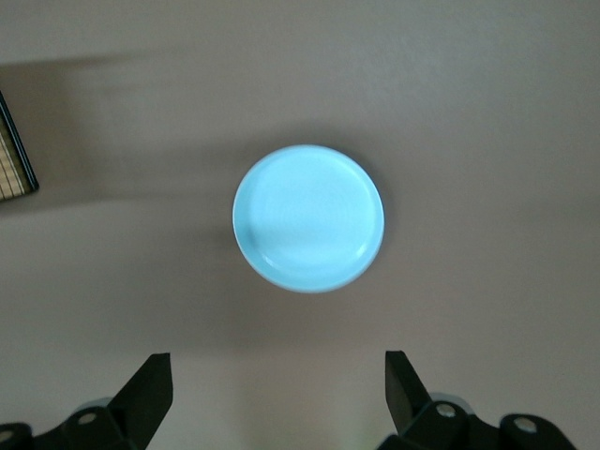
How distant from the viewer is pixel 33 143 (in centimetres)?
46.4

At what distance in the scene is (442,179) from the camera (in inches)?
16.88

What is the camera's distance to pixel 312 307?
19.65 inches

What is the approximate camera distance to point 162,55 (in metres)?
0.42

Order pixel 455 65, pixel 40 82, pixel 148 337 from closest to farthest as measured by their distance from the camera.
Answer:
pixel 455 65
pixel 40 82
pixel 148 337

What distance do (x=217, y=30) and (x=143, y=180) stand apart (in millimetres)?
203

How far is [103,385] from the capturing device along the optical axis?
1.901ft

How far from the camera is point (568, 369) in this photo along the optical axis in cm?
48.8

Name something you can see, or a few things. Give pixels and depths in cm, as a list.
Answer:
- plate (308, 219): 45.9 cm

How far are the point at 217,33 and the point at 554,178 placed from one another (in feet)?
1.38

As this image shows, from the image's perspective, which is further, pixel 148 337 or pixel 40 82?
pixel 148 337

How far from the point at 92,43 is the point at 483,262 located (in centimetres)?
54.0

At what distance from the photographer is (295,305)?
0.50m

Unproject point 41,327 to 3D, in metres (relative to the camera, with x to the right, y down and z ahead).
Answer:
(-0.403, 0.156, 0.555)

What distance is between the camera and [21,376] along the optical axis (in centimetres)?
59.0

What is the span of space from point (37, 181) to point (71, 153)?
0.223ft

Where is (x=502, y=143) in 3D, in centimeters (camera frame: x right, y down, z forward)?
(22.7, -9.4, 40.9)

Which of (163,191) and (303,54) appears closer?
(303,54)
